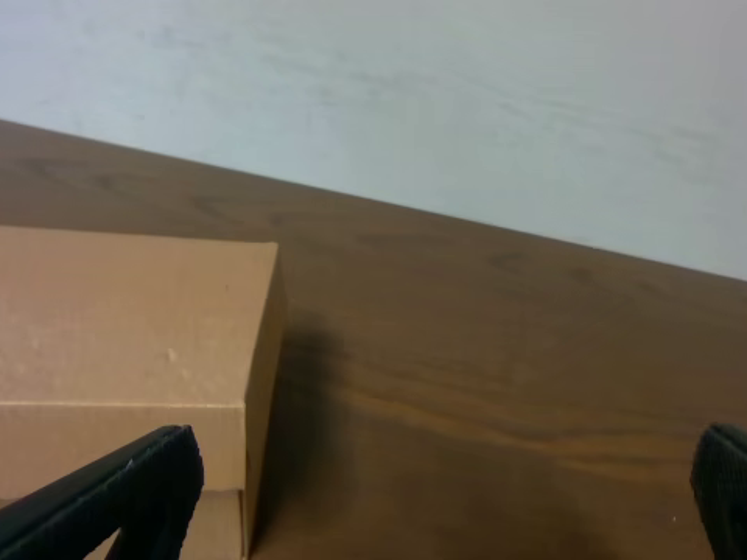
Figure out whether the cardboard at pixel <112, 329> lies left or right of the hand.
left
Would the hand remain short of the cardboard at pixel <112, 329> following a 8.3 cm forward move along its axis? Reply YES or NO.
YES
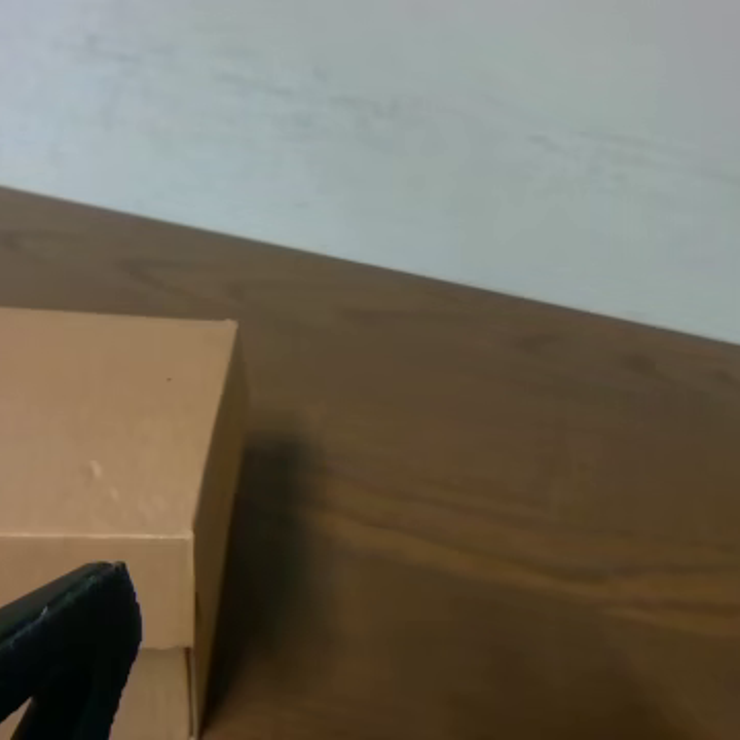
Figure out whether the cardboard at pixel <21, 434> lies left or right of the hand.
left
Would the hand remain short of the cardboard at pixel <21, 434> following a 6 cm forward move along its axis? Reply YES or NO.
YES
